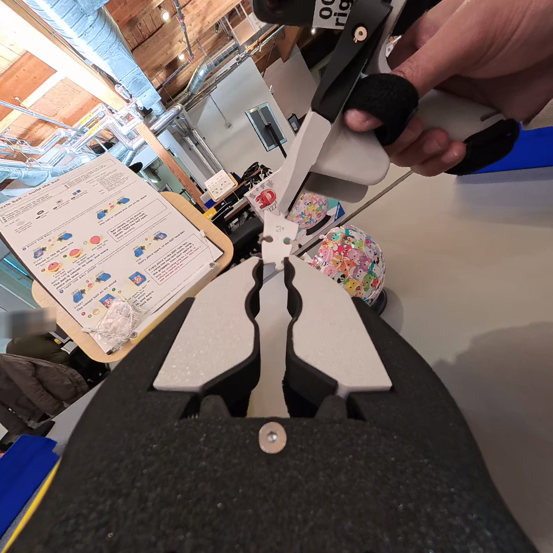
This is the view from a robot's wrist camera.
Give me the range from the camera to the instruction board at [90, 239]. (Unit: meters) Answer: 0.477 meters from the camera.
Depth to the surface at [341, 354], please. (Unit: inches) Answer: The camera is 2.8 inches from the surface at [341, 354].
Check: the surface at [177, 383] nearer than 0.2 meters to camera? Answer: Yes.
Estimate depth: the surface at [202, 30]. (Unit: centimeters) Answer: Roughly 399.7 centimeters from the viewpoint.
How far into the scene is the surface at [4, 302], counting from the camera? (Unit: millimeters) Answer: Around 3556 millimeters.
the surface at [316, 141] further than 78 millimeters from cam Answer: Yes.
